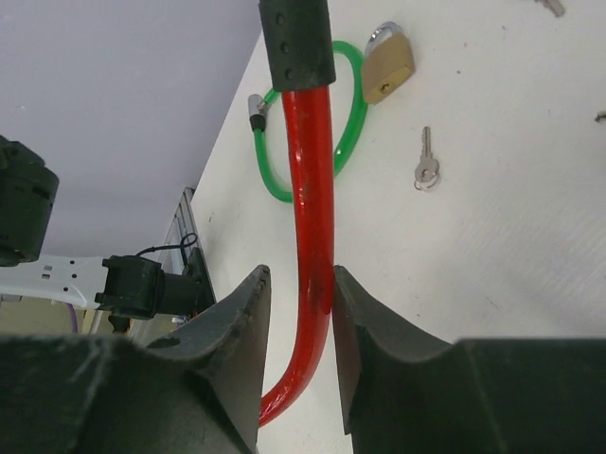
the point at (326, 191) vs the point at (49, 293) nearer: point at (326, 191)
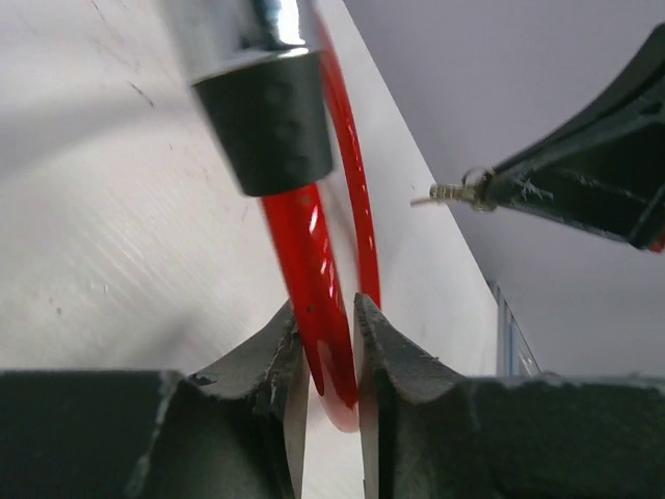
the point at (3, 287) vs the point at (302, 200) nearer: point at (302, 200)
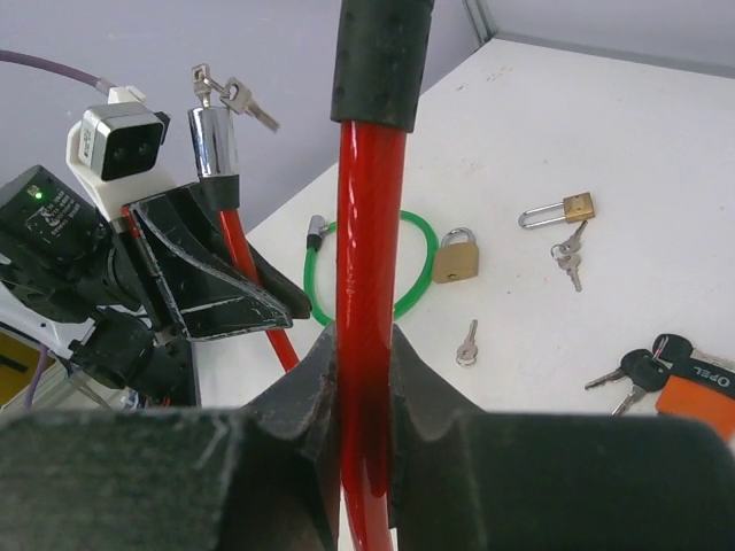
the point at (618, 141) vs the point at (658, 452) nearer: point at (658, 452)
